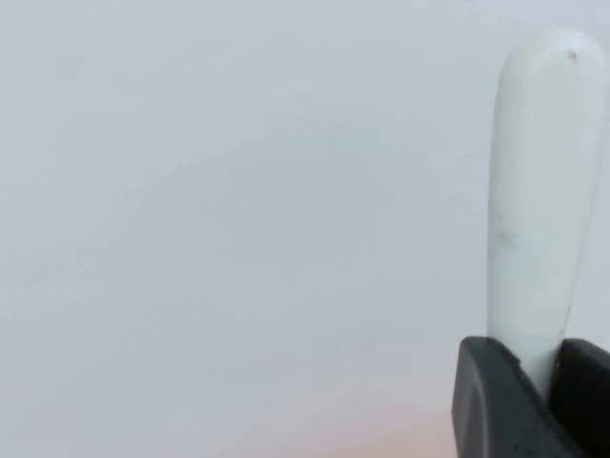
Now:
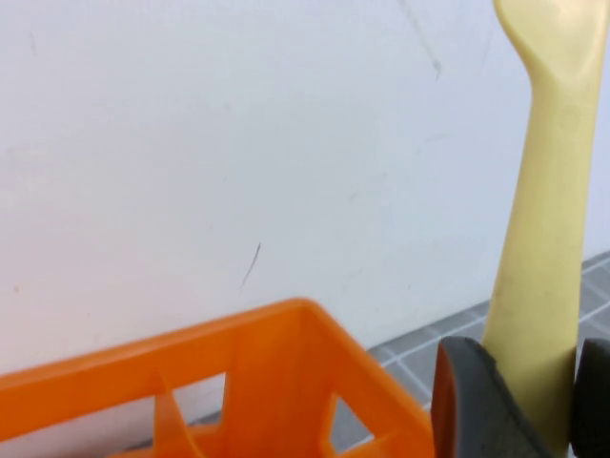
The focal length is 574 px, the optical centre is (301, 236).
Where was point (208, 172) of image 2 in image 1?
[447, 351]
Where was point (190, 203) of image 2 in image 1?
[437, 375]
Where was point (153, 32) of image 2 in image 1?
[406, 272]
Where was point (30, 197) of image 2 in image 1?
[338, 387]
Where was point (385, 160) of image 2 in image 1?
[589, 316]
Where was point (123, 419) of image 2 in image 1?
out of view
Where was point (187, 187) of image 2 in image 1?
[434, 364]
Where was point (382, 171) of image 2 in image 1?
[588, 325]
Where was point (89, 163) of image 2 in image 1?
[371, 360]
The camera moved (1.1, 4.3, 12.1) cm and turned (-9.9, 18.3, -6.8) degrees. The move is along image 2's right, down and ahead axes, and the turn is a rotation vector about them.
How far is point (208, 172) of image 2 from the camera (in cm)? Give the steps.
Match in image 1: (447, 351)
Lens distortion: small
Without the rotation = (447, 351) rotated by (9.9, -18.3, 6.8) degrees = (251, 253)
Shift in y = 253 - 172 = 81 px
Pixels from centre = 253 - 236 = 17 px
Depth = (focal length × move down - pixels from centre × move ahead) / shift = (574 × 4.3 - 17 × 12.1) / 81 = (2468.2 - 205.7) / 81 = 2262.5 / 81 = 27.9 cm
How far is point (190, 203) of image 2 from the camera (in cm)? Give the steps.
Match in image 1: (437, 375)
Lens distortion: small
Without the rotation = (437, 375) rotated by (9.9, -18.3, 6.8) degrees = (239, 275)
Shift in y = 275 - 203 = 72 px
Pixels from centre = 275 - 236 = 39 px
Depth = (focal length × move down - pixels from centre × move ahead) / shift = (574 × 4.3 - 39 × 12.1) / 72 = (2468.2 - 471.9) / 72 = 1996.3 / 72 = 27.7 cm
